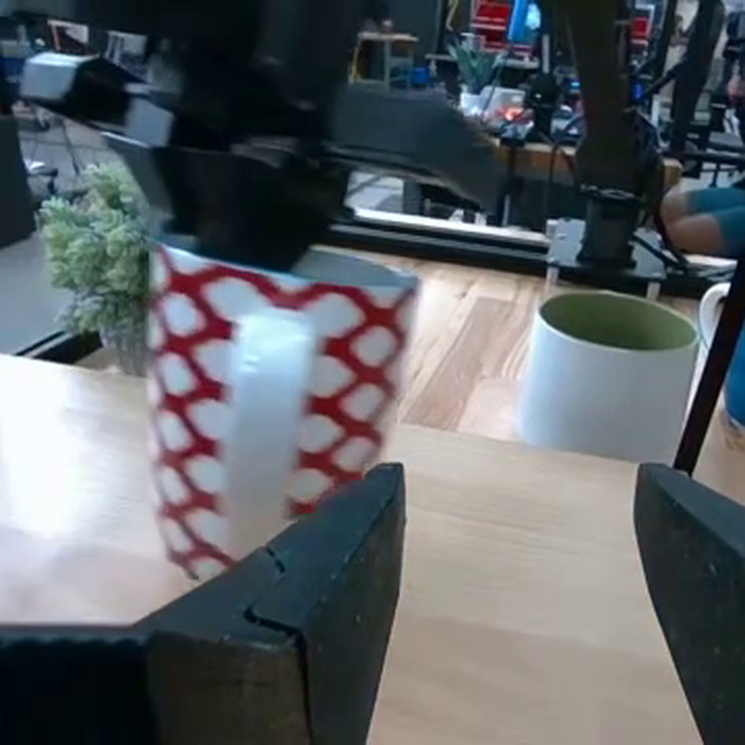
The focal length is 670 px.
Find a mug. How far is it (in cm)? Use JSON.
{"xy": [272, 344], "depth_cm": 16.3}
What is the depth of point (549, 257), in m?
0.736
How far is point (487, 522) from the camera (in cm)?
28.2
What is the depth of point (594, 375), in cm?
35.3
